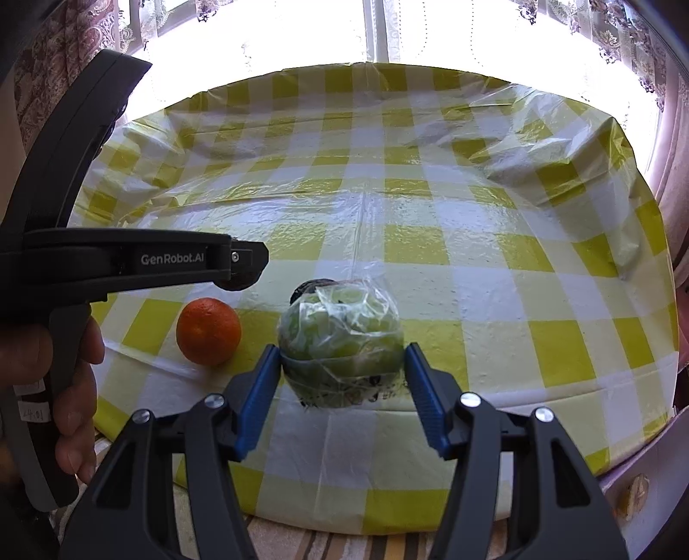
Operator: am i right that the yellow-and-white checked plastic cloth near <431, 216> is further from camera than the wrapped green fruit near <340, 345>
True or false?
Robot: True.
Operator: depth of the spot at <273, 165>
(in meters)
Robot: 0.403 meters.
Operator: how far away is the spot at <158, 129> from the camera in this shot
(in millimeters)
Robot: 412 millimeters.
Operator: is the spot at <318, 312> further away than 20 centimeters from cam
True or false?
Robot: False.
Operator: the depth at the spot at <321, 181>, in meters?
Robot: 0.336 meters.
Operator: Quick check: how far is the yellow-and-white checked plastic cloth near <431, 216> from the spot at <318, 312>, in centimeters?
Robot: 20.4 centimeters.
